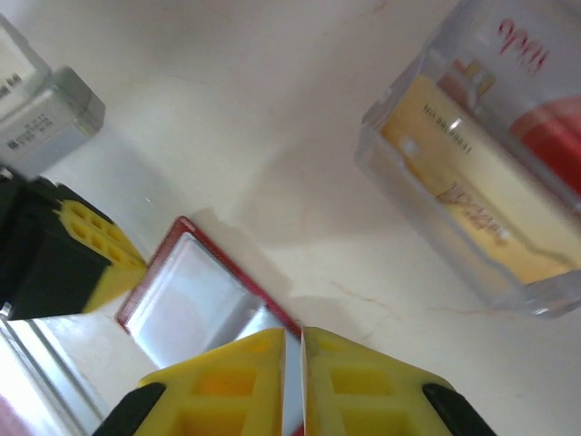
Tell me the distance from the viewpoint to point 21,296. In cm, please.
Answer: 17.5
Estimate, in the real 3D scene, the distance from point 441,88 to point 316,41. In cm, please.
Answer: 9.1
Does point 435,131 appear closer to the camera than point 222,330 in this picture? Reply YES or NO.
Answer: YES.
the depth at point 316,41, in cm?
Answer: 19.7
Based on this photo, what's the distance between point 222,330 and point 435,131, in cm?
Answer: 16.8
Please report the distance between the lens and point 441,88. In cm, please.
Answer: 13.3
